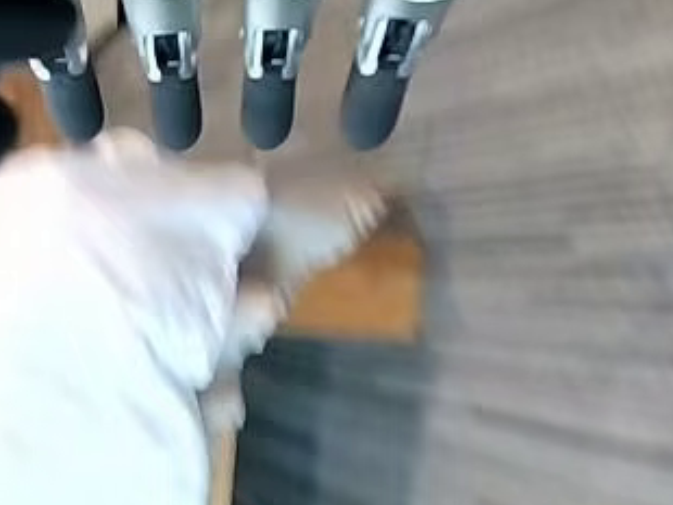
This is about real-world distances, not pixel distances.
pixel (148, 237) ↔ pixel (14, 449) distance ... 24.3 centimeters
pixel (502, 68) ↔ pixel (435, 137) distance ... 12.3 centimeters
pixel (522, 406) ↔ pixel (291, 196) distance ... 35.5 centimeters
